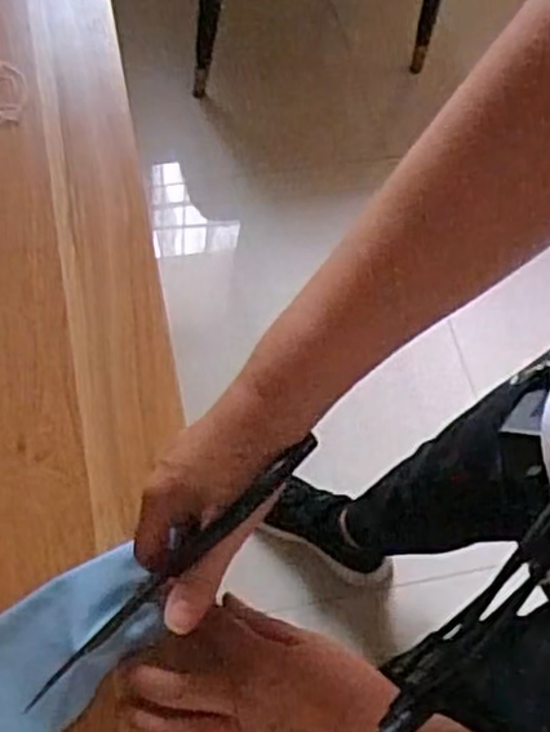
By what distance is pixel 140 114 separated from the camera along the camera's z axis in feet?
5.658

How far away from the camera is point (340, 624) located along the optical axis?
127.0 cm

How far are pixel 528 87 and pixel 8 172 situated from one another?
389 millimetres

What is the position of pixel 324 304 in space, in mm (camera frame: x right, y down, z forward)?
(22, -28, 380)

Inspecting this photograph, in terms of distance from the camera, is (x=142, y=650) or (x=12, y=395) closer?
(x=142, y=650)

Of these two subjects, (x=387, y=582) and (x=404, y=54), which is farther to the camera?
(x=404, y=54)

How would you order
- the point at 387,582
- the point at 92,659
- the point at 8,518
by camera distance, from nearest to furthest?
the point at 92,659 → the point at 8,518 → the point at 387,582

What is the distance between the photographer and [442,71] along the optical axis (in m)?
1.945

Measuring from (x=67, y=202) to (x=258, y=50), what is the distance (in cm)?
131.6

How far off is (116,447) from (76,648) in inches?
4.97

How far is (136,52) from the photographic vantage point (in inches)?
66.74

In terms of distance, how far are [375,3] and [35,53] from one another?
4.252 feet

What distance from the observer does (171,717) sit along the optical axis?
41.0cm

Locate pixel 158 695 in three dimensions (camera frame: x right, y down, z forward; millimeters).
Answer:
(-61, 170, 415)

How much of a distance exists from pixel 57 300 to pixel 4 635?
0.220 meters

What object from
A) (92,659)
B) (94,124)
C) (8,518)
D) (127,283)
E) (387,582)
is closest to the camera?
(92,659)

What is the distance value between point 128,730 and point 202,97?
1.563m

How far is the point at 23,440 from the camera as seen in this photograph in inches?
19.70

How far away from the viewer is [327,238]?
2.036 m

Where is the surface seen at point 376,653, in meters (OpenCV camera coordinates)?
(0.154, 0.441, 1.257)

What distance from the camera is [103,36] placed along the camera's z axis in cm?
66.8

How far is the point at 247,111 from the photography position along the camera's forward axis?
1845 millimetres

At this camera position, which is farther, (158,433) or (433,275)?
(158,433)
